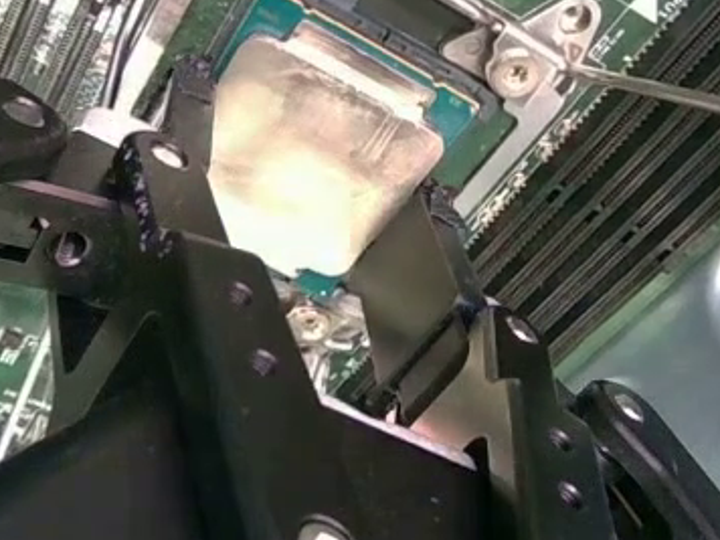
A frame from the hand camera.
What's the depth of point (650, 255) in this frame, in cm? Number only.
18.2
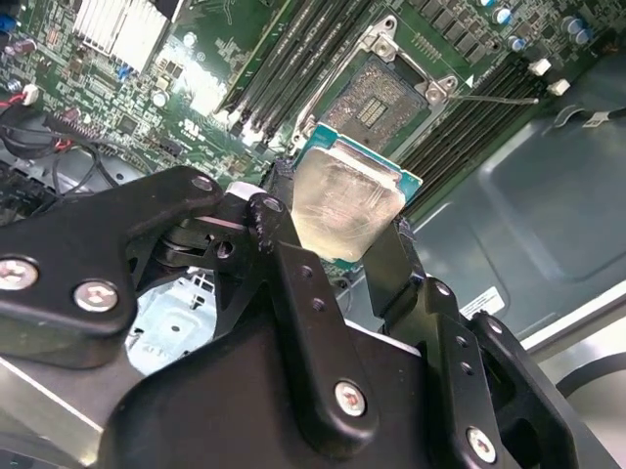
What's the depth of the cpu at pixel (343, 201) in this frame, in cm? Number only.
14.4
